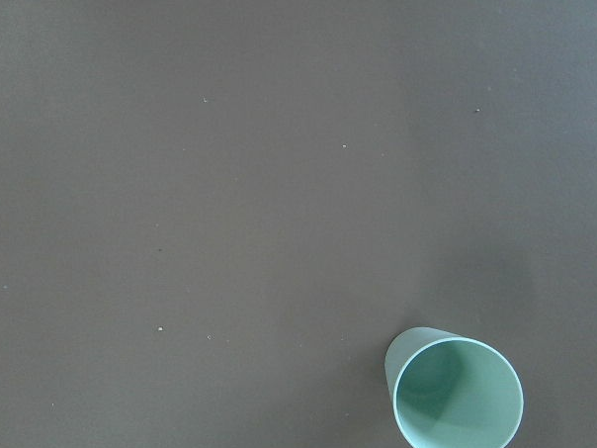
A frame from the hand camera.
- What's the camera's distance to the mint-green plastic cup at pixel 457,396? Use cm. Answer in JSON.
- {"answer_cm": 34.3}
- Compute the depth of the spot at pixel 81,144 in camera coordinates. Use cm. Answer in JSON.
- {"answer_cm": 36.0}
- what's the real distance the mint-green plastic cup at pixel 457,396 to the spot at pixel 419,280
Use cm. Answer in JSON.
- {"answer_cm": 8.9}
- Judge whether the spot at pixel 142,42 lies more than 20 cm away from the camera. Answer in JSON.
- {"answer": true}
